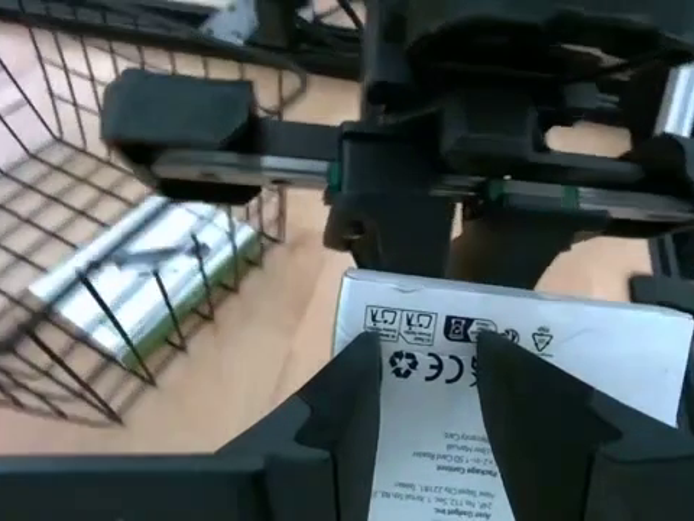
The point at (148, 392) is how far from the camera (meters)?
The point at (148, 392) appears at a camera distance of 0.260 meters.
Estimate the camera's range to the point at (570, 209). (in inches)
From the viewpoint of this photo, the point at (570, 209) is 4.4 inches away.
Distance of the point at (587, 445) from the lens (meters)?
Measured from the camera, the point at (587, 445) is 0.057 meters away.
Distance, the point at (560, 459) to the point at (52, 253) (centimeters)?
distance from the point at (560, 459) to the point at (52, 253) is roughly 34.3 centimeters
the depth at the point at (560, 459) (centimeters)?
The range from the camera to the point at (560, 459) is 6.3 centimeters.
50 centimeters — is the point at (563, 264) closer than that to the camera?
Yes
